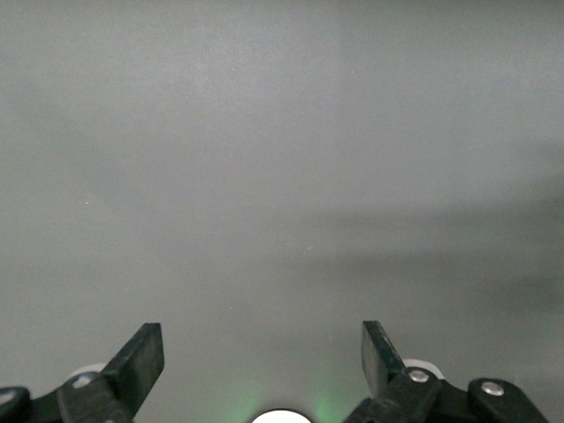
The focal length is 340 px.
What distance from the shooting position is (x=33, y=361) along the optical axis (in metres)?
0.67

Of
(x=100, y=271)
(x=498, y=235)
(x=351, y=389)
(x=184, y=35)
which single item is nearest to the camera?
(x=184, y=35)

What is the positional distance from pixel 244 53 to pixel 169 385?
633 millimetres

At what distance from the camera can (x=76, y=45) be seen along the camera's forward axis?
522mm

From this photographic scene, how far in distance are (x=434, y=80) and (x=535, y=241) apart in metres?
0.33

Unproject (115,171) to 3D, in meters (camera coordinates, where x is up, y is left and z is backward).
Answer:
(0.074, 0.284, -0.571)

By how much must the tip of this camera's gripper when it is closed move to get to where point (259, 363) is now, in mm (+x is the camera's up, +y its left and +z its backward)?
(-225, 39, -496)

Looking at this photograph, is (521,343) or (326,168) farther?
(521,343)

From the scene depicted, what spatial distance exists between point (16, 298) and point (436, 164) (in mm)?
794

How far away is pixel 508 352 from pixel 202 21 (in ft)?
2.57

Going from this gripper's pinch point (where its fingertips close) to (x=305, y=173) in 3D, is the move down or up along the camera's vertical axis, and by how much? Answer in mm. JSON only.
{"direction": "up", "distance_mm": 131}

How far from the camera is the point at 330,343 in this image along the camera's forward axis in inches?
25.33

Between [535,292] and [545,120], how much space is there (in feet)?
0.98

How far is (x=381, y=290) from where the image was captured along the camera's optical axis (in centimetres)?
61.3

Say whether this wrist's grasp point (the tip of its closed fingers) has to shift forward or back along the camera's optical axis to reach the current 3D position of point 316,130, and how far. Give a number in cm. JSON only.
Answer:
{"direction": "forward", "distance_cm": 38.0}

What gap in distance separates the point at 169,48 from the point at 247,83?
129 mm

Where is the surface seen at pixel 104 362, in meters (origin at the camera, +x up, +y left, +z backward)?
(-0.291, 0.356, -0.669)

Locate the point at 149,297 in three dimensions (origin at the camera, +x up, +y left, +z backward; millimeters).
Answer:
(-152, 251, -630)

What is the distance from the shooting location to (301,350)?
2.130 ft

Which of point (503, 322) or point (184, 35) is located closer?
point (184, 35)

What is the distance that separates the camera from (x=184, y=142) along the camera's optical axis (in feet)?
1.82

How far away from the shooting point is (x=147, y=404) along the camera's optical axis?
0.69 m

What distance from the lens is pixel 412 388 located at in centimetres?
9.9

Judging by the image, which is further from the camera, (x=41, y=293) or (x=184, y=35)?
(x=41, y=293)

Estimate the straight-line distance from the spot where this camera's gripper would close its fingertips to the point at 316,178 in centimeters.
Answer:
42.3

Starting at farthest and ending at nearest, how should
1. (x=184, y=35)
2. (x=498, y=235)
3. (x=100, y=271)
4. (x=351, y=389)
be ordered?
1. (x=351, y=389)
2. (x=100, y=271)
3. (x=498, y=235)
4. (x=184, y=35)

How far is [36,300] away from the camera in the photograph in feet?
2.09
